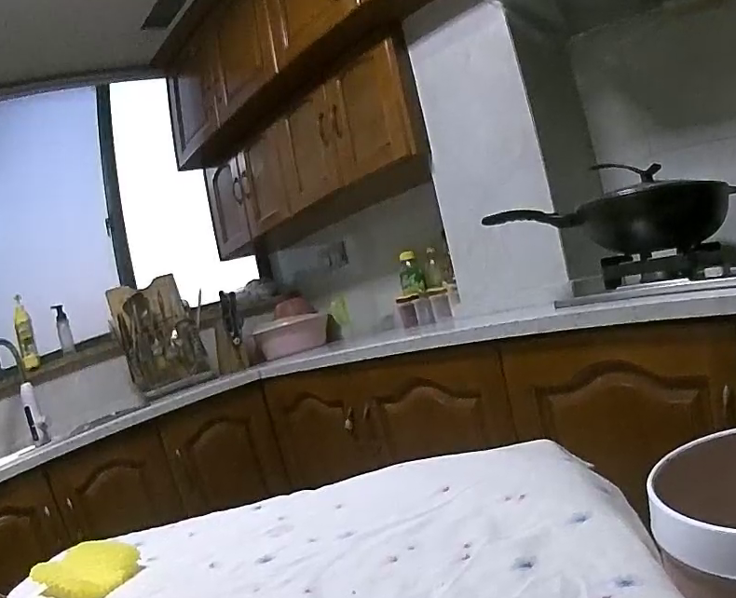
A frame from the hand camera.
is pixel (x=711, y=496) behind pixel (x=197, y=214) depth-wise
Answer: No
I want the one farther from the camera, pixel (x=284, y=278) or pixel (x=404, y=569).
Answer: Pixel (x=284, y=278)
does pixel (x=157, y=39) sit further than 500 cm away from the lens
Answer: No
